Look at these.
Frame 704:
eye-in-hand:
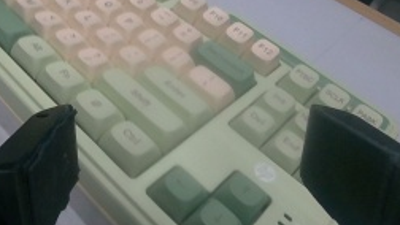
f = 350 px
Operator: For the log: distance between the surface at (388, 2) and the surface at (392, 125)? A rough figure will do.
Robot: about 147 centimeters
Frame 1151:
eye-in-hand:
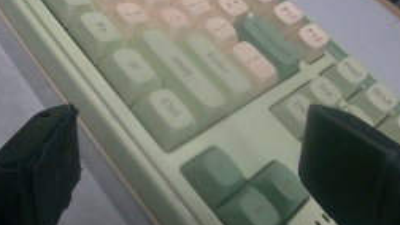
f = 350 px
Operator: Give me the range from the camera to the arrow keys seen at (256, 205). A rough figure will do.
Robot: about 12 centimeters
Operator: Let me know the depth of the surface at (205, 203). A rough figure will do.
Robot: about 12 centimeters
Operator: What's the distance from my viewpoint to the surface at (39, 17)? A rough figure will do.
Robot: about 14 centimeters
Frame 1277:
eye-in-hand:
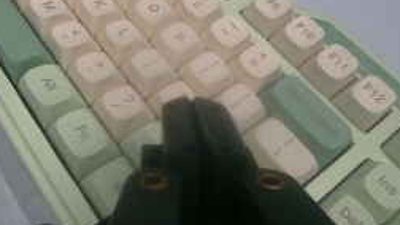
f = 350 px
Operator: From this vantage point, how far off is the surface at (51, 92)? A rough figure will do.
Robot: about 12 centimeters
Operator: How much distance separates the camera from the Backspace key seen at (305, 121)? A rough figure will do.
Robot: about 13 centimeters
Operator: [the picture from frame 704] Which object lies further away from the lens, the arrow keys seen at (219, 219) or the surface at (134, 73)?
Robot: the surface at (134, 73)
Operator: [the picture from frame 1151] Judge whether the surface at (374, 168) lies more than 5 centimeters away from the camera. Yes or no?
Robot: yes
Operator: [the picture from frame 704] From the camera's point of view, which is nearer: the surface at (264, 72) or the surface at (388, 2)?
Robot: the surface at (264, 72)
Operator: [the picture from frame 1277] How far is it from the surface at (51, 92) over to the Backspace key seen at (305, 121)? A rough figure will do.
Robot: about 9 centimeters
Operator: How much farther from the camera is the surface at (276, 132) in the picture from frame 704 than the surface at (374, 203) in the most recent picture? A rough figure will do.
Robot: 5 centimeters
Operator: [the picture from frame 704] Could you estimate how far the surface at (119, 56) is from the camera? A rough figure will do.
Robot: about 18 centimeters
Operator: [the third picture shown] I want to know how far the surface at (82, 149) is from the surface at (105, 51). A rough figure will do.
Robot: about 5 centimeters
